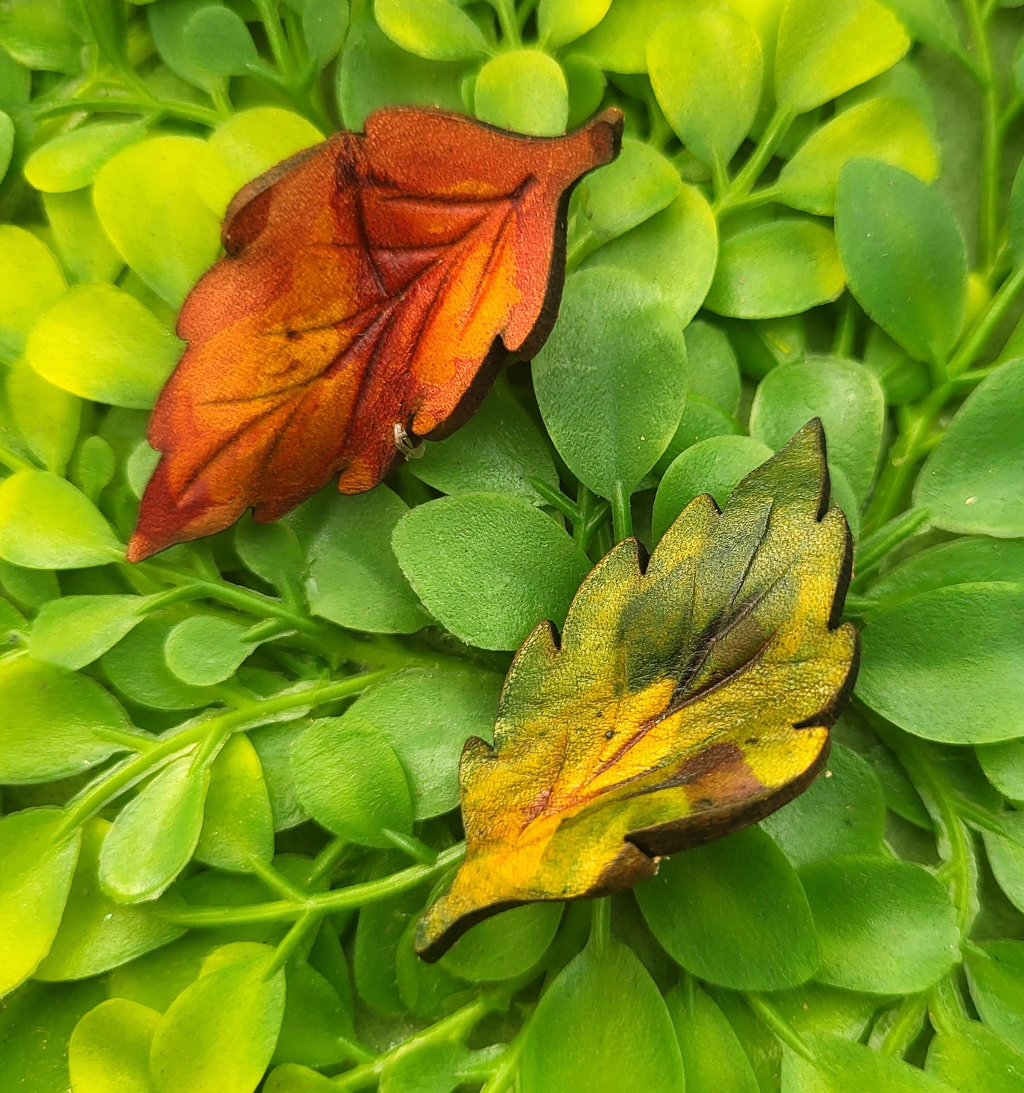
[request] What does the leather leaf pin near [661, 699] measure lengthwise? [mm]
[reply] Around 56 millimetres, longest side.
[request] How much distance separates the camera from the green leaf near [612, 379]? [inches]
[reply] 4.9 inches, roughly.
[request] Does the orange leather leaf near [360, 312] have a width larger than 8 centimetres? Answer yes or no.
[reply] No
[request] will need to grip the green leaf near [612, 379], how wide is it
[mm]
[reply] Looks like 16 millimetres.
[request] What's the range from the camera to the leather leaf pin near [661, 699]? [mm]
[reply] The leather leaf pin near [661, 699] sits about 109 millimetres away.
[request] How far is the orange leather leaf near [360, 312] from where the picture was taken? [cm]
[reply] 12.2 centimetres.
